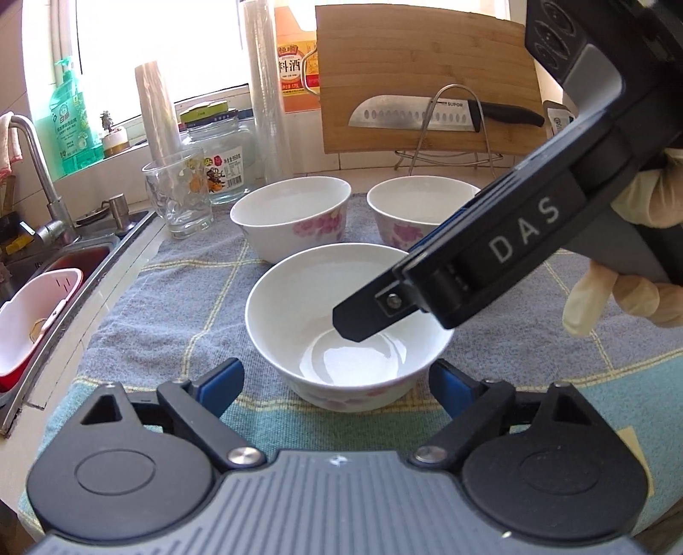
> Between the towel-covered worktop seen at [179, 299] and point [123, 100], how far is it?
Straight line: 62.7 cm.
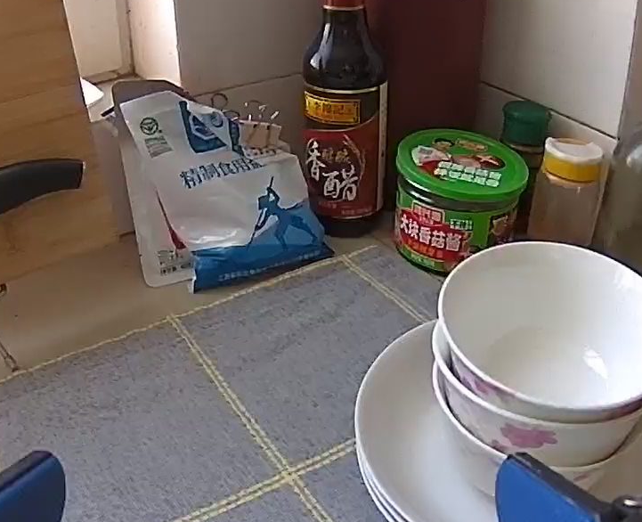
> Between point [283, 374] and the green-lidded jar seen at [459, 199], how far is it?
Straight line: 17.6 cm.
